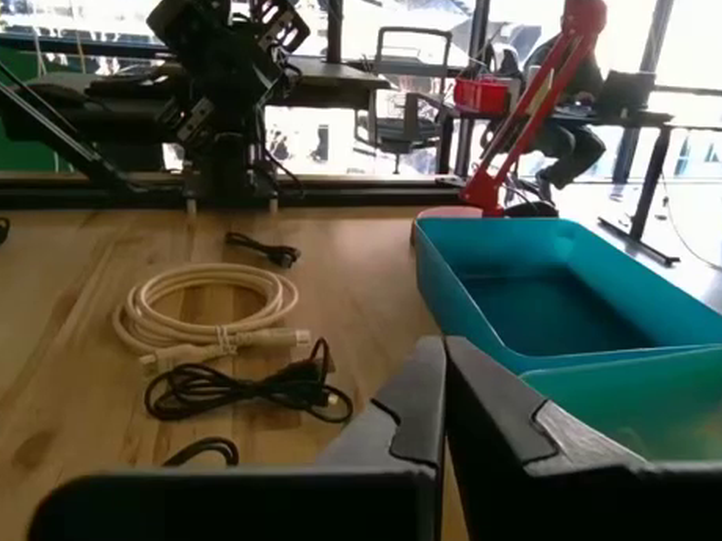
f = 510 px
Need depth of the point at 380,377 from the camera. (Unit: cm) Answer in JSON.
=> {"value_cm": 38.9}
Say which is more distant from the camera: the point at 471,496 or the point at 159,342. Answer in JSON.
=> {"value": "point at 159,342"}
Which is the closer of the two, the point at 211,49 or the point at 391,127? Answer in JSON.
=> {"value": "point at 211,49"}
